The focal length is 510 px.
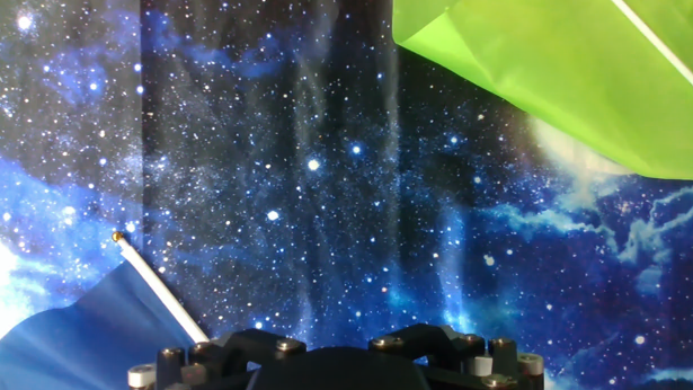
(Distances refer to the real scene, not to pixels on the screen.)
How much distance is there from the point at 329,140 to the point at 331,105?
0.029 m

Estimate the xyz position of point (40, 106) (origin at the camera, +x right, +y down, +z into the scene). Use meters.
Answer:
(-0.249, -0.072, 0.414)

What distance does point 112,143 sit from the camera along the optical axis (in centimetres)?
41.6

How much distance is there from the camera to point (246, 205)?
41.8 centimetres

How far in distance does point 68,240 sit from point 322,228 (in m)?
0.207

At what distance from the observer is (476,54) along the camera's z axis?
38.8 cm

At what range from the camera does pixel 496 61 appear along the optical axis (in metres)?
0.391

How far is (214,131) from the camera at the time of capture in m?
0.417

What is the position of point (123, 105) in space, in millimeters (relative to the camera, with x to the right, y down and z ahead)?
(-182, -73, 415)

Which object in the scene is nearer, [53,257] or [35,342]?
[35,342]

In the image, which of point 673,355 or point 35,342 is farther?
point 673,355

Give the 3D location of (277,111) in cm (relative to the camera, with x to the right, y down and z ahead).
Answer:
(-5.7, -6.9, 41.8)

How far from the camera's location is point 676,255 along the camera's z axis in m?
0.423

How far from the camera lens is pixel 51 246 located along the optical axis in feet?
1.365

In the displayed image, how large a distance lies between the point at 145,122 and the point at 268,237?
0.449 ft

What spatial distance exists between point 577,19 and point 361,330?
30.5 centimetres

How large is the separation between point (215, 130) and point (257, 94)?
0.148 ft

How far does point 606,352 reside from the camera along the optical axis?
422 millimetres

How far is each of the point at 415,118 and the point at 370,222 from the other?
0.093 metres

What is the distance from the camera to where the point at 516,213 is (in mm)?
421
